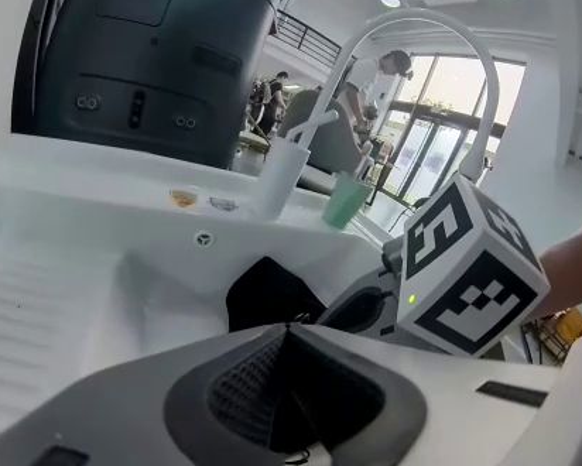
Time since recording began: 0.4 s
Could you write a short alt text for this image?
Wrist-camera view of a gripper over a white sink holding a dark item, with two cups on the rim and people in the bright room behind.
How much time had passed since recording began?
0.4 s had passed since recording began.
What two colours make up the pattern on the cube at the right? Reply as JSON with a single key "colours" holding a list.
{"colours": ["black", "white"]}
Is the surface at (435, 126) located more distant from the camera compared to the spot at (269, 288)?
Yes.
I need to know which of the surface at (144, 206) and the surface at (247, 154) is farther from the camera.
The surface at (247, 154).
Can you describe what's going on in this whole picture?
A gripper is held over a white sink with a dark, soft-looking item lying in it, and a second device with a patterned cube reaches in from the right. A white cup and a green cup stand by the rim beneath a curved white faucet. Behind them is a bright room with people and large glass doors.
